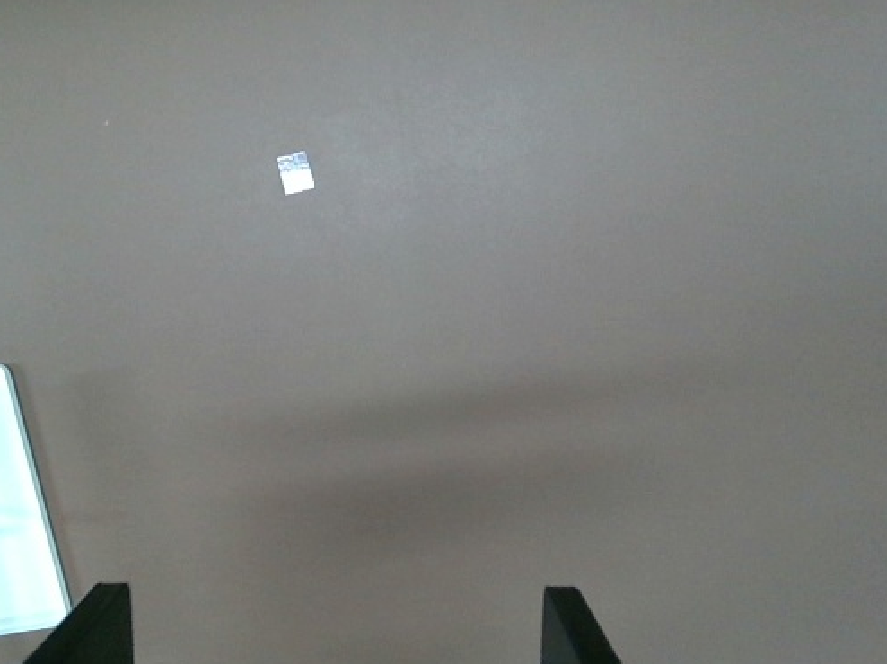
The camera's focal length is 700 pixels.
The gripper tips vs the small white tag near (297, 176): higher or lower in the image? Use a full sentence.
In the image, the gripper tips appear lower than the small white tag near (297, 176).
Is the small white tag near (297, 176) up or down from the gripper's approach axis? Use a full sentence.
In the tool frame, the vertical direction toward the small white tag near (297, 176) is up.
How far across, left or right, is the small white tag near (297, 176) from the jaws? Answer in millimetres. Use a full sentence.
To be in line with the small white tag near (297, 176), the fingertips should slide 61mm to the left.
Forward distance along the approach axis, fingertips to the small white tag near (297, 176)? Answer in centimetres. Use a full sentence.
The forward offset of the small white tag near (297, 176) from the gripper's fingertips along the gripper's axis is 41.2cm.
